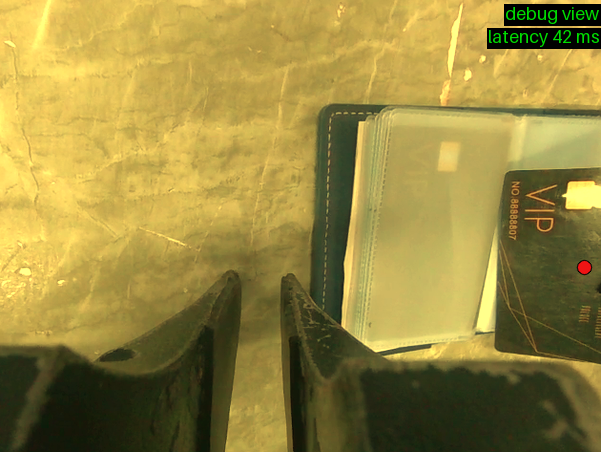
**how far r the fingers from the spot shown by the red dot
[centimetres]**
I estimate 12.8 centimetres.

